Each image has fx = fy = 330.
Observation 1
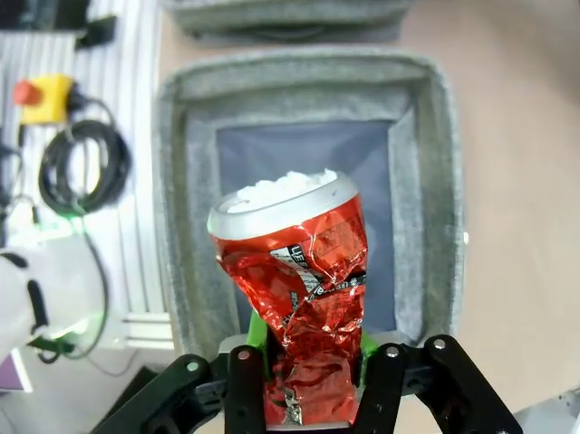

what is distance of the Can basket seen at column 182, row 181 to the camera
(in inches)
10.7
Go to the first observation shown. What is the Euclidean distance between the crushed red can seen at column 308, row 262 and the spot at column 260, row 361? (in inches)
1.5
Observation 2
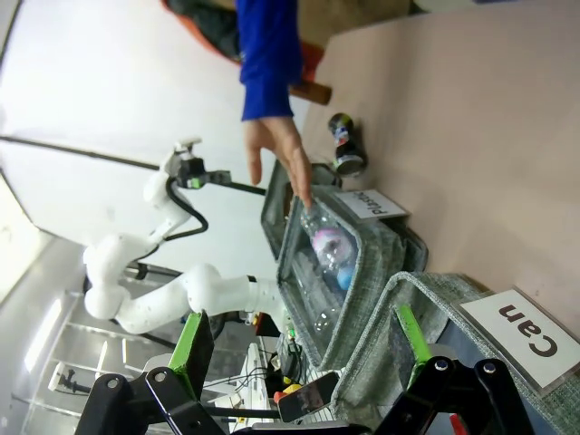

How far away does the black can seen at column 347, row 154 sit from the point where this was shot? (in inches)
23.4
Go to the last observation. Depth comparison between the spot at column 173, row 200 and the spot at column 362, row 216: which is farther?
spot at column 173, row 200
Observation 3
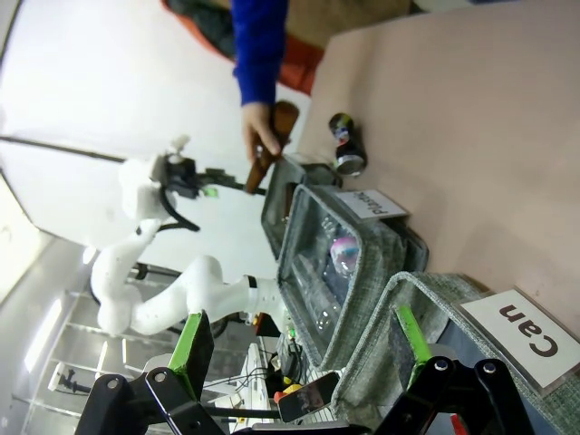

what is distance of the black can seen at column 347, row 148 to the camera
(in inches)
23.6
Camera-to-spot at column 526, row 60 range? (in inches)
10.7
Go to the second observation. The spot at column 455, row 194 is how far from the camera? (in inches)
14.7
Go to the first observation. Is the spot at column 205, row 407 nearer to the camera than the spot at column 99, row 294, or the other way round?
spot at column 205, row 407
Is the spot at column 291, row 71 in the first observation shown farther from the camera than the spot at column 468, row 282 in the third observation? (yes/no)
no
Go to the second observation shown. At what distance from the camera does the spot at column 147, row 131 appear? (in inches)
51.2
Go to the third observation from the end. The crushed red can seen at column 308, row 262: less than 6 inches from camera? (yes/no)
yes
